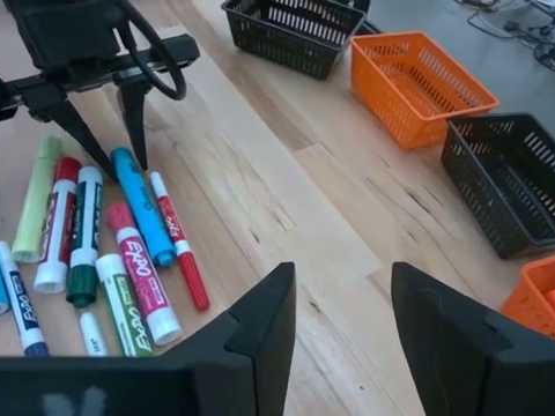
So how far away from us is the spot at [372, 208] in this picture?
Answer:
It's about 353 millimetres away.
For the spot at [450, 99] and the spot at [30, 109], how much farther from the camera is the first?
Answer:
Depth difference is 157 millimetres.
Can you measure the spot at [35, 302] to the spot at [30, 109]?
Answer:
Just about 137 millimetres.
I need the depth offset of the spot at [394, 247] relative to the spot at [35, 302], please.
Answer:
The spot at [394, 247] sits 58 millimetres further back.
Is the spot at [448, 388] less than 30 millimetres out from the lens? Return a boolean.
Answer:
False
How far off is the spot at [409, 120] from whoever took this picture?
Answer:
Looks like 373 millimetres.
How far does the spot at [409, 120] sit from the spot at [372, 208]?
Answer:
It's about 102 millimetres.
